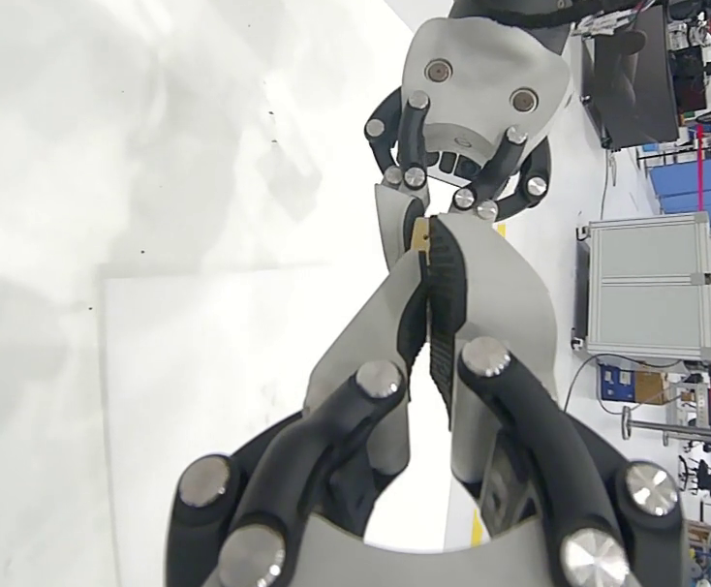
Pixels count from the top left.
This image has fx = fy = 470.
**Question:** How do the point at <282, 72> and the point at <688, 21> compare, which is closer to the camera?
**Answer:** point at <282, 72>

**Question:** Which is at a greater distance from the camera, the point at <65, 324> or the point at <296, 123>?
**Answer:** point at <296, 123>

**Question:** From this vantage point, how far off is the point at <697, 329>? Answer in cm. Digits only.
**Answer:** 252.3

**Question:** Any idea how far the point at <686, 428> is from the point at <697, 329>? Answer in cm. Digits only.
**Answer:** 200.1

